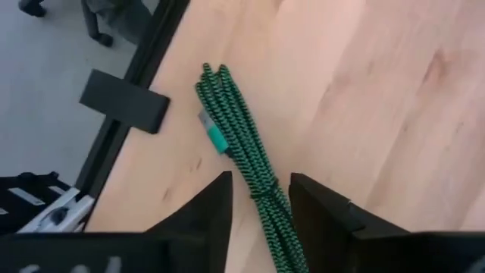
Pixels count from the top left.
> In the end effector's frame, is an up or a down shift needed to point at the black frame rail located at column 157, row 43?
Up
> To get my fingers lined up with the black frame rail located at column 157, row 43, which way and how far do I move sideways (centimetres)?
Left by 6.4 cm
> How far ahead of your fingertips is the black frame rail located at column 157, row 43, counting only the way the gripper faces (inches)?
2.8 in
